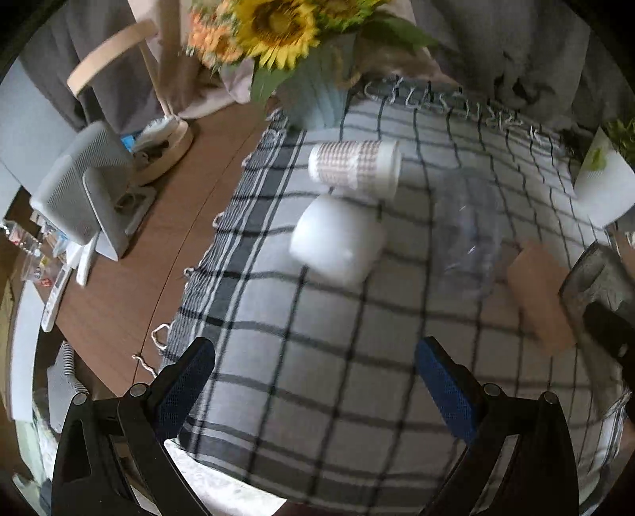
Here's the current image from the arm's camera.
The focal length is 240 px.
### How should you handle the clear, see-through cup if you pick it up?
Grip it gently so it doesn't get crushed or cracked.

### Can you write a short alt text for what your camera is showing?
A robot gripper reaches over a table with a checked cloth, several cups and a vase of flowers.

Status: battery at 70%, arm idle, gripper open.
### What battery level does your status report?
70%

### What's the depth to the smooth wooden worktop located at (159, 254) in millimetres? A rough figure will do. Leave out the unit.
288

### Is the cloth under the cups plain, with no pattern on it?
No, it's checked.

